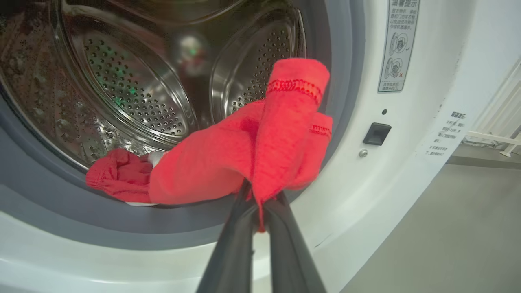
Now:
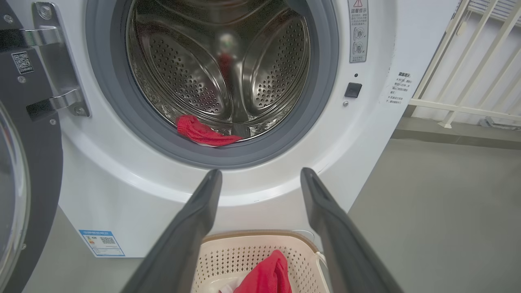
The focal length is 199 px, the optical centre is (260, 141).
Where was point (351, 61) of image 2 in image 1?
[380, 89]
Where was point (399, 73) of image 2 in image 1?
[453, 113]
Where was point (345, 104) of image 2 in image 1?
[362, 154]
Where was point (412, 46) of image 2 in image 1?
[478, 72]
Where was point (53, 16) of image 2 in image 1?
out of view
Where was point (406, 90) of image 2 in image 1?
[454, 137]
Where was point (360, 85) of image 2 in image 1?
[388, 127]
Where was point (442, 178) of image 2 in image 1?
[432, 205]
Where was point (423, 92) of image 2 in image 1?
hidden
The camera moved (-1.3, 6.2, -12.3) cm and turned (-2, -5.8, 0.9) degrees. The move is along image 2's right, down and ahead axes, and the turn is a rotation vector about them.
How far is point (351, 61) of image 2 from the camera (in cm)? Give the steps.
Match in image 1: (380, 89)
Lens distortion: small
Without the rotation = (380, 89) rotated by (2, 5.8, -0.9) degrees = (410, 75)
Parallax in x = 410 - 351 = 59 px
Pixels from centre = 410 - 260 = 150 px
Depth = (focal length * move right - pixels from centre * move ahead) / parallax = (199 * (-1.3) - 150 * (-12.3)) / 59 = (-258.7 - (-1845)) / 59 = 1586.3 / 59 = 26.9 cm
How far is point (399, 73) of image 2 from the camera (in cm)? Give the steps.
Match in image 1: (453, 113)
Lens distortion: too large to triangulate
Estimated depth ~ 26.7 cm
